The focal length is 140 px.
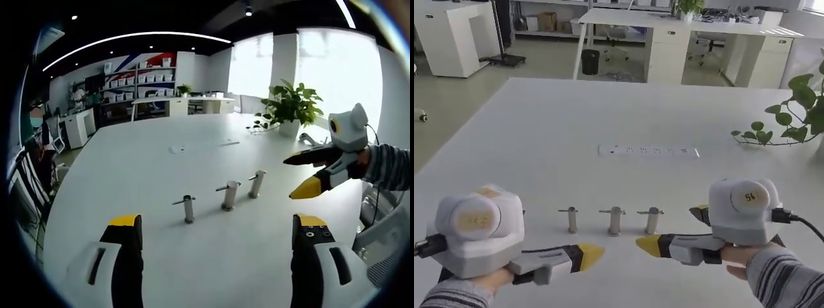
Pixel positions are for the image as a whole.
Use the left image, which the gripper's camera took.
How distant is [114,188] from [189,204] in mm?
225

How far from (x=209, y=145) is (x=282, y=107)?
514mm

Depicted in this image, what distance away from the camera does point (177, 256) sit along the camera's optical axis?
16.5 centimetres

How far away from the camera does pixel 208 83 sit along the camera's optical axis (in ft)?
16.781

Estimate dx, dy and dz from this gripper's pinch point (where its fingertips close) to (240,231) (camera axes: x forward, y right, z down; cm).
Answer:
(10.1, 4.5, 7.5)

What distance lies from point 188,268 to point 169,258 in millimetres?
33

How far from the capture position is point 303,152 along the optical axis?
0.198 metres

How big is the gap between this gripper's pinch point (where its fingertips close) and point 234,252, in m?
0.118

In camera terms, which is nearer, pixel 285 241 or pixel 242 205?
pixel 285 241

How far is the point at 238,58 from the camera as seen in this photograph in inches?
133.19

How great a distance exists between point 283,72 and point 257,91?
1026mm

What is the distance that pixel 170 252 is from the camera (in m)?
0.167

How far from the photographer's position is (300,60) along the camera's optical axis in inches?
69.58

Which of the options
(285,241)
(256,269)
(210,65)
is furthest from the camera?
(210,65)

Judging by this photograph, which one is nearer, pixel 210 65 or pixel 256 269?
pixel 256 269

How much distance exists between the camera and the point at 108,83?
130.70 inches

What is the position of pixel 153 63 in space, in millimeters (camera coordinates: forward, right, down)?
(3987, -2352, -3628)

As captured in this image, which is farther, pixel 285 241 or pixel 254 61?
pixel 254 61

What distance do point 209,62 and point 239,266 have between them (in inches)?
244.77

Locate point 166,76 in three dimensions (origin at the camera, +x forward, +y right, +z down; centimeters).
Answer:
(422.6, -178.8, -304.4)

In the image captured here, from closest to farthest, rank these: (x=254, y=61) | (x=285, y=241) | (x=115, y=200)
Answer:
(x=285, y=241) < (x=115, y=200) < (x=254, y=61)

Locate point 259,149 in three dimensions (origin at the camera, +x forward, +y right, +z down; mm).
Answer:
(549, 193, -34)

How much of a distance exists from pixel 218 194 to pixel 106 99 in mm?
5606

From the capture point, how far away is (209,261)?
0.163 m

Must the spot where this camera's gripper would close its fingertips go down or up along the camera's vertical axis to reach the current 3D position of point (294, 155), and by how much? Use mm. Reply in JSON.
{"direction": "up", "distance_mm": 61}

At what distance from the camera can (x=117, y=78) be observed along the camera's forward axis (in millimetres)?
3557

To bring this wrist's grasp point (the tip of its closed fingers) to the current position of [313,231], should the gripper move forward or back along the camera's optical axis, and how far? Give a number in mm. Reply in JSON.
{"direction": "back", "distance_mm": 51}
